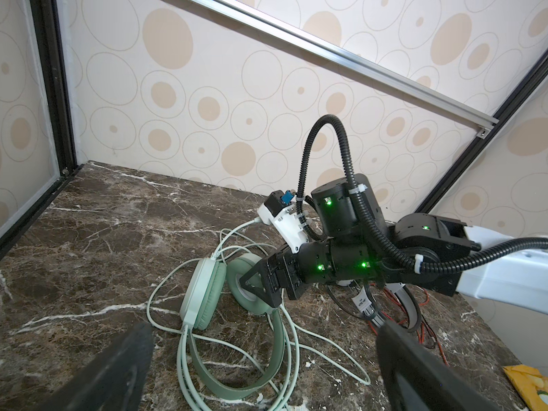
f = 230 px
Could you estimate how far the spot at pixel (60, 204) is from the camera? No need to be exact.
~46 cm.
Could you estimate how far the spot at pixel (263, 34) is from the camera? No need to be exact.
~53 cm.
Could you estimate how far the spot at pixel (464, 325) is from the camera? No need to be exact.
~63 cm.
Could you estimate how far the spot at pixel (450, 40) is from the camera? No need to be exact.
~63 cm.
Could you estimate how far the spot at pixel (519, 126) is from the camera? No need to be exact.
~74 cm.
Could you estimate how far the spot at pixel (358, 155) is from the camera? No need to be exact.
~78 cm.
